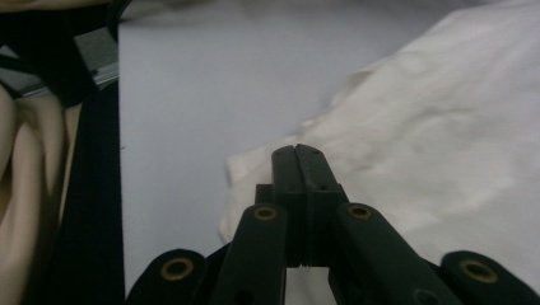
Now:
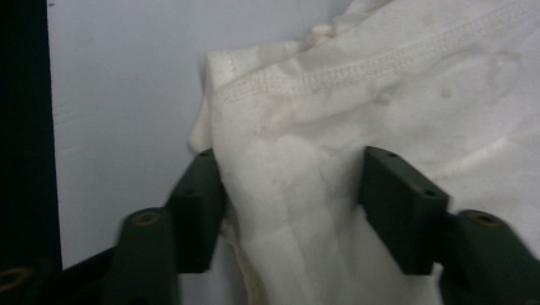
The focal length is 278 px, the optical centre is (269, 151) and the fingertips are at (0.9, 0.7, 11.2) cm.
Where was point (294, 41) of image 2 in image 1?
[293, 135]
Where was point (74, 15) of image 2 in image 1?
[137, 151]
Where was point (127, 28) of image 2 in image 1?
[173, 152]
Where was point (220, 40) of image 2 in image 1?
[239, 146]
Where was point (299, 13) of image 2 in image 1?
[297, 114]
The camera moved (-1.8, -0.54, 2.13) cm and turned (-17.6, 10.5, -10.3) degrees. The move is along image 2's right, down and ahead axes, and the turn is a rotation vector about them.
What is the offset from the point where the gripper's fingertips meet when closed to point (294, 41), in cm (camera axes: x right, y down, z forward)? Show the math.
Match in image 1: (293, 135)
Lens distortion: small
Corrected for the turn = (293, 135) rotated by (17.6, -10.5, 10.3) degrees = (252, 45)
Disparity in x = 252 − 294 = -42 px
Pixels from centre = 252 − 269 = -17 px
Depth = (focal length × move right − pixels from centre × move ahead) ÷ disparity = (278 × (-1.8) − (-17) × 2.13) ÷ (-42) = (-500.4 − (-36.21)) ÷ (-42) = -464.19 ÷ (-42) = 11.1 cm
Right of the camera = (x − centre x) × depth ÷ focal length = (294 − 269) × 11.1 ÷ 278 = 1.0 cm
Down from the camera = (y − centre y) × depth ÷ focal length = (41 − 151) × 11.1 ÷ 278 = -4.4 cm
From the fingertips = (right, down, depth) − fingertips = (1.0, -4.4, 11.1) − (0.9, 0.7, 11.2) = (0.1, -5.1, -0.1) cm
Would the fingertips close on that exact spot? no
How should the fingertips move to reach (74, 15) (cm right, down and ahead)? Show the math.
Match in image 1: (137, 151)
Lens distortion: small
Corrected for the turn = (137, 151) rotated by (17.6, -10.5, 10.3) degrees = (67, 23)
Disparity in y = 23 − 15 = 8 px, too small to triangulate
Estimated depth ≈ 11.8 cm
Right of the camera ≈ -8.4 cm
Down from the camera ≈ -5.9 cm
From the fingertips = (right, down, depth) − fingertips = (-8.4, -5.9, 11.8) − (0.9, 0.7, 11.2) = (-9.3, -6.6, 0.6) cm
Would the fingertips close on that exact spot? no
